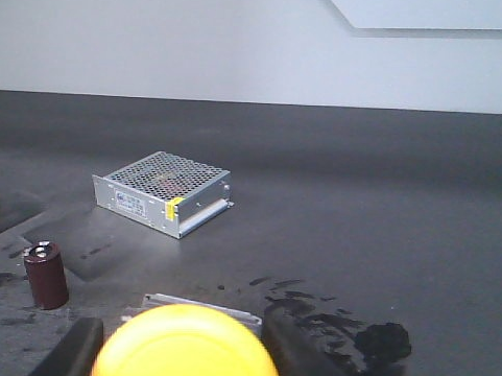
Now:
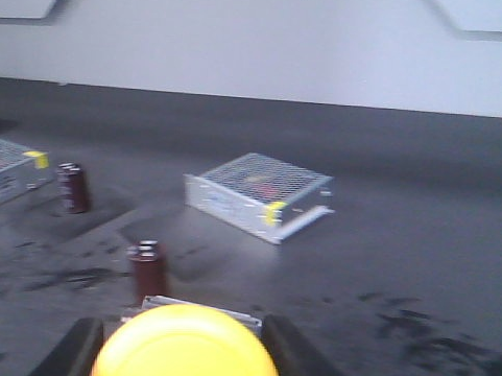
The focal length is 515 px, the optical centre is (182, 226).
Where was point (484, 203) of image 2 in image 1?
[371, 188]
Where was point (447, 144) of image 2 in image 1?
[344, 136]
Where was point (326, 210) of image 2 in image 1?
[226, 203]
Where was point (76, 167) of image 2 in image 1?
out of view
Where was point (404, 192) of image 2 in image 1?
[301, 182]
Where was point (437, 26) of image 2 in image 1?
[331, 25]
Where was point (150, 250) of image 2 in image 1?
[43, 250]
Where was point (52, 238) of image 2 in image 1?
out of view
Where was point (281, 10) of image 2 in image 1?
[187, 12]
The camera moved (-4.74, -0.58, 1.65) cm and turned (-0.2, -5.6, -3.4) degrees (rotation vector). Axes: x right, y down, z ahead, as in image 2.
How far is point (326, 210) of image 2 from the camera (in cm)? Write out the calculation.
In image 1: (226, 203)
Lens distortion: small
With the camera's turn undone = (226, 203) rotated by (0.2, 5.6, 3.4) degrees = (279, 205)
Shift in x = 279 − 326 = -47 px
Pixels from centre = 279 − 182 = 97 px
Depth = (focal length × move right − pixels from centre × move ahead) / shift = (515 × (-4.74) − 97 × 1.65) / (-47) = (-2441.1 − 160.05) / (-47) = -2601.15 / (-47) = 55.3 cm
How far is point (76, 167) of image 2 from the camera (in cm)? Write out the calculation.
In image 1: out of view, so can't triangulate
Depth ≈ 57.2 cm
